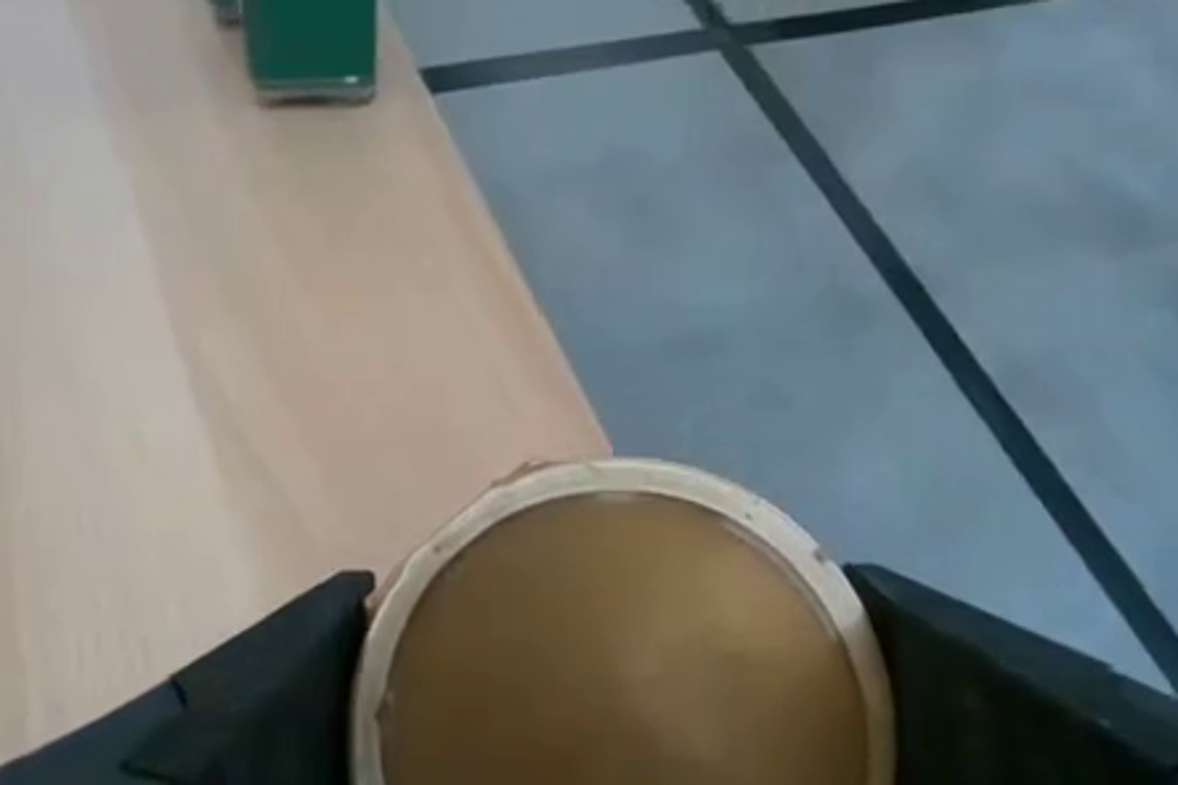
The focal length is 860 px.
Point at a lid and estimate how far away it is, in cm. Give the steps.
Location: (624, 712)
Endpoints: (356, 704), (890, 704)
Size in pixels = 890 - 356 = 534 px
True size: about 5.7 cm
Depth = focal length * true size / size in pixels = 860 * 5.7 / 534 = 9.2 cm
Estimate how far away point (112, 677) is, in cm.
20.2
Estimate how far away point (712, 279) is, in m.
1.539
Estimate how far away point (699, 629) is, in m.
0.092
